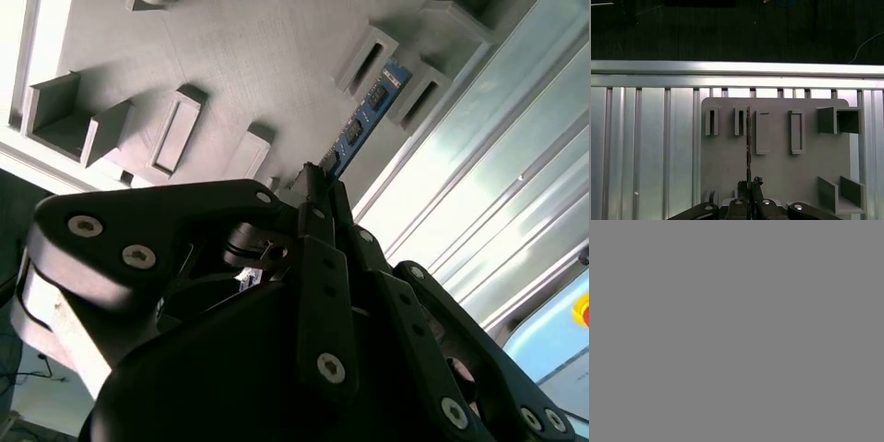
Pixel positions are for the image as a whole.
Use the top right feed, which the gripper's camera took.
The camera depth at the tray at (783, 174) is 24.7 centimeters.
The Euclidean distance from the tray at (783, 174) to pixel (621, 43) measures 119.3 centimeters.
The distance of pixel (607, 136) from pixel (684, 129) is about 10.5 centimeters.
Pixel (684, 129) is at a depth of 24.9 centimeters.
Pixel (660, 33) lies at roughly 106.0 centimeters from the camera.
Between pixel (655, 49) and pixel (642, 55), the distance is 8.2 centimeters.
The estimated depth of pixel (607, 136) from the camera is 24.4 centimeters.
Measured from the camera, pixel (655, 49) is 105.5 centimeters away.
